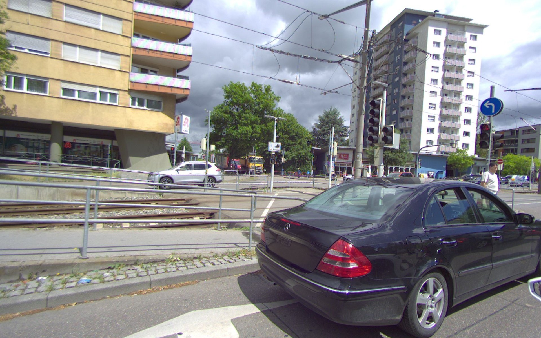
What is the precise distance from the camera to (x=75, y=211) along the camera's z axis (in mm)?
8583

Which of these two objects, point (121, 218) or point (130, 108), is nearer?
point (121, 218)

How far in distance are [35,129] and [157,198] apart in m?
19.4

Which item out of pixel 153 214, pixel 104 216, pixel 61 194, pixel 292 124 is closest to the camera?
pixel 104 216

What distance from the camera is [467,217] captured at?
314cm

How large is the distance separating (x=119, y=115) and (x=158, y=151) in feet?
13.9

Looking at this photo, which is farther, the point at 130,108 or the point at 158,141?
the point at 158,141

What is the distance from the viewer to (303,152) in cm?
6038

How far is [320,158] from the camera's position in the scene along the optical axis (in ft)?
212

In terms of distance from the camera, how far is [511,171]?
5755 centimetres

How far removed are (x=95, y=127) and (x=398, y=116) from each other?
67754 mm

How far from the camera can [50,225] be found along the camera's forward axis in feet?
22.6

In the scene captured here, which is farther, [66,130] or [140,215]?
[66,130]

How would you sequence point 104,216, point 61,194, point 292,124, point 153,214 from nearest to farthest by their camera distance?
point 104,216 < point 153,214 < point 61,194 < point 292,124

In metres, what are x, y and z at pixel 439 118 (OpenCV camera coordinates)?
(39.94, -12.15, 66.29)

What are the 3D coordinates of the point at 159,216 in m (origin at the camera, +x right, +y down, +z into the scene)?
(-3.36, 1.30, 8.21)

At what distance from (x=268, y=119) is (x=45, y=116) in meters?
20.1

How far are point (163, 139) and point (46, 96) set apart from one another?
33.5 ft

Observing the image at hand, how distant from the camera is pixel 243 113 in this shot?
3065 centimetres

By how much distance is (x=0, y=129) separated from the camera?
22.0 metres

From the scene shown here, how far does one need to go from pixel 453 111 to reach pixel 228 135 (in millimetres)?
59433

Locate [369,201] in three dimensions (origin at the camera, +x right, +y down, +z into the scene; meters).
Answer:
(1.55, 0.47, 4.44)

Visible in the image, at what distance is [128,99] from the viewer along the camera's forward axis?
23.1 metres
